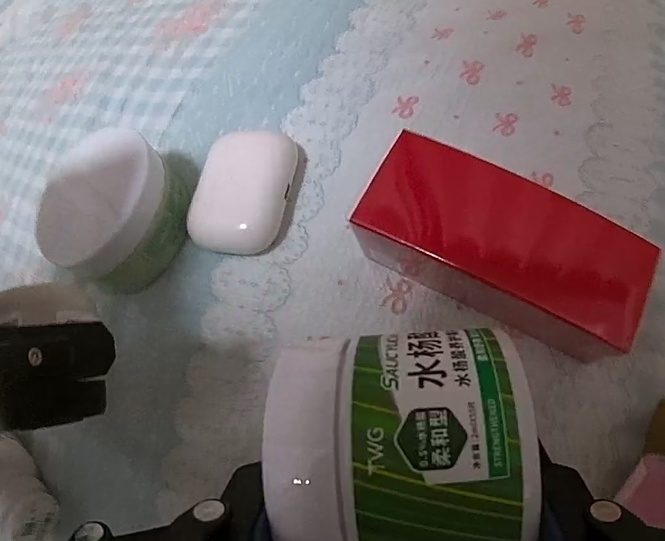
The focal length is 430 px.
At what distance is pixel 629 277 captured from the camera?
4.18 inches

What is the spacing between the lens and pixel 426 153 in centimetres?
13.2

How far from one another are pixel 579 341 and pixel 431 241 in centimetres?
5.7

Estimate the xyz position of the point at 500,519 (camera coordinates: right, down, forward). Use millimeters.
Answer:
(30, 46, 64)

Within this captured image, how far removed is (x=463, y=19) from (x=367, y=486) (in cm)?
22.6

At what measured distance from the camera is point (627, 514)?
0.058m

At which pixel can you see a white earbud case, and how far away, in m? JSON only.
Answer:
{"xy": [244, 201], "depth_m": 0.163}

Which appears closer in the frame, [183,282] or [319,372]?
[319,372]

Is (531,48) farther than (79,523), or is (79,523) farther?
(531,48)

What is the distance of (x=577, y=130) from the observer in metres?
0.162

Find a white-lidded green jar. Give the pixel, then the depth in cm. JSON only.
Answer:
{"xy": [105, 211], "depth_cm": 15.0}

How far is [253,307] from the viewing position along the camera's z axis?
16.2 centimetres

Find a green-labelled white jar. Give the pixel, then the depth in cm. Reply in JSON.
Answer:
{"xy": [403, 458], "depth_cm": 7.0}

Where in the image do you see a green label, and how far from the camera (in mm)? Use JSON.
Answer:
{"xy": [449, 505], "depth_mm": 66}

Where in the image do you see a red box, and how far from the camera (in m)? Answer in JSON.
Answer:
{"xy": [507, 256], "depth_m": 0.118}

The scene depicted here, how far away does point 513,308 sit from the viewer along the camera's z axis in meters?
0.123

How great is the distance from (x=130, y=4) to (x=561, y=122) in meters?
0.320

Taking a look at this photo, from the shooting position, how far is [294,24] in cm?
21.3

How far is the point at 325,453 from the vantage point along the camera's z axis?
74mm

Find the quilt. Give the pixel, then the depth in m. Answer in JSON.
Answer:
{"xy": [542, 41], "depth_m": 0.182}

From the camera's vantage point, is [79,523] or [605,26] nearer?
[79,523]

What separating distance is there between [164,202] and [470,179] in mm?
117

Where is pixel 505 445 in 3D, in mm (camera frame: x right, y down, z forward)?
(31, 32, 69)
